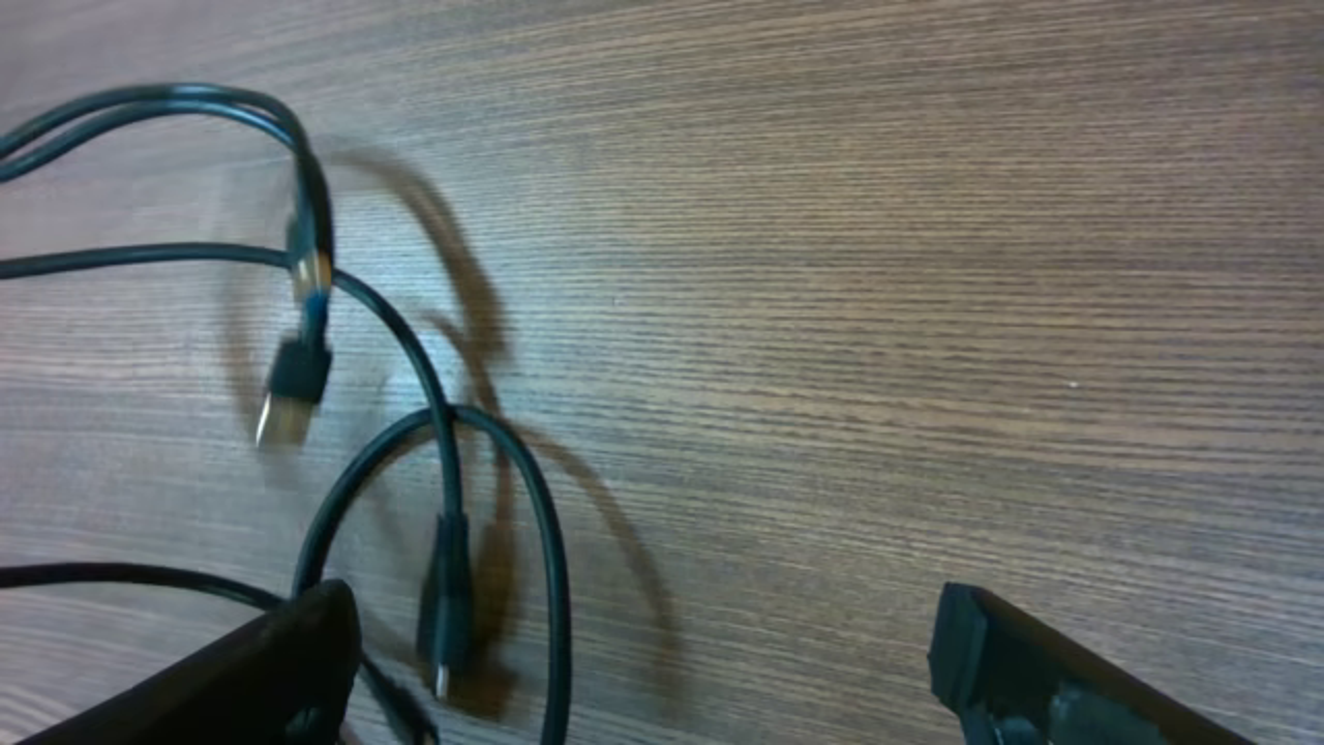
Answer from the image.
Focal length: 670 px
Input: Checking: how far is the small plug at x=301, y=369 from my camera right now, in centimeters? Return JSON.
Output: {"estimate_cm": 24.2}
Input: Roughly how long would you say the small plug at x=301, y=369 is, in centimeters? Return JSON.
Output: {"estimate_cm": 3.8}
